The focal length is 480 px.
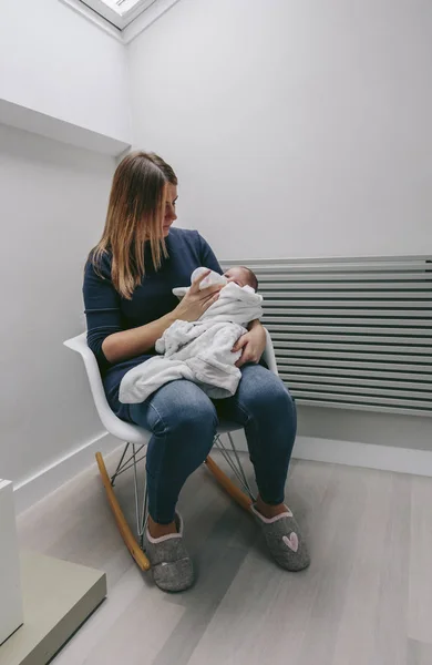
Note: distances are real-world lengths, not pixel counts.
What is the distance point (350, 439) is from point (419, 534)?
0.48m

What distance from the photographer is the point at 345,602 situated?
106 cm

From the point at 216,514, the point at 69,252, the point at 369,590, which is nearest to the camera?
the point at 369,590

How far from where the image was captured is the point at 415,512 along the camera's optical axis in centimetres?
139

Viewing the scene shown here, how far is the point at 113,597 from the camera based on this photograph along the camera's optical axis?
112 cm

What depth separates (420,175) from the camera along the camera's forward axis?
4.97 ft

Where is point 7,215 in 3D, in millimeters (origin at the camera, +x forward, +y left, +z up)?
(1449, 627, 351)

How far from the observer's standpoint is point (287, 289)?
171cm

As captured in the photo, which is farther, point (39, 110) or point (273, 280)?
point (273, 280)

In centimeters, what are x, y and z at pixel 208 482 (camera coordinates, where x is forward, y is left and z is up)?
(163, 2, -51)

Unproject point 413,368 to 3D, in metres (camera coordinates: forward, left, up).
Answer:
(1.56, -0.64, -0.12)

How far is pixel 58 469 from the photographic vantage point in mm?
1623

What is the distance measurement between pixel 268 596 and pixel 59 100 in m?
1.53

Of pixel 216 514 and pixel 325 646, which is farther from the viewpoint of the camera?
pixel 216 514

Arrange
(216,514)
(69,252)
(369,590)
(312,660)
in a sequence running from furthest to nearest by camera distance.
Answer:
(69,252) > (216,514) > (369,590) > (312,660)

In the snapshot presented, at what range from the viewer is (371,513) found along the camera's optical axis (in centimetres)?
139

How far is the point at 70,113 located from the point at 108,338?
2.70 ft

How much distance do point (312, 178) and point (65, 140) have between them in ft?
2.82

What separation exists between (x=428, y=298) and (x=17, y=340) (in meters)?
1.29

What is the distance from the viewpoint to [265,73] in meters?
1.67

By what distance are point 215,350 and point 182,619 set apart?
1.92 feet

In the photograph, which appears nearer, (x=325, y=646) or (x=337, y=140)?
(x=325, y=646)

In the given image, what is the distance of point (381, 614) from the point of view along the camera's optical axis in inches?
40.1
